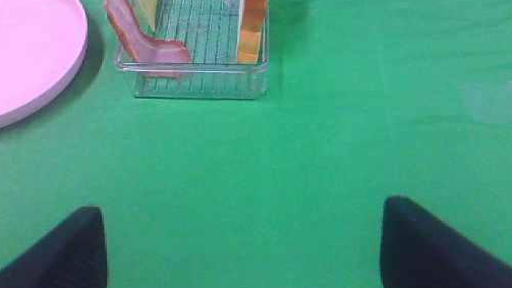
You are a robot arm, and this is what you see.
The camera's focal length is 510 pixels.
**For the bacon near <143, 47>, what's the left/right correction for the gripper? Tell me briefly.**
For the bacon near <143, 47>: 8 centimeters to the left.

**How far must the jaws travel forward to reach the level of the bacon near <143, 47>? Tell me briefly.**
About 38 centimeters.

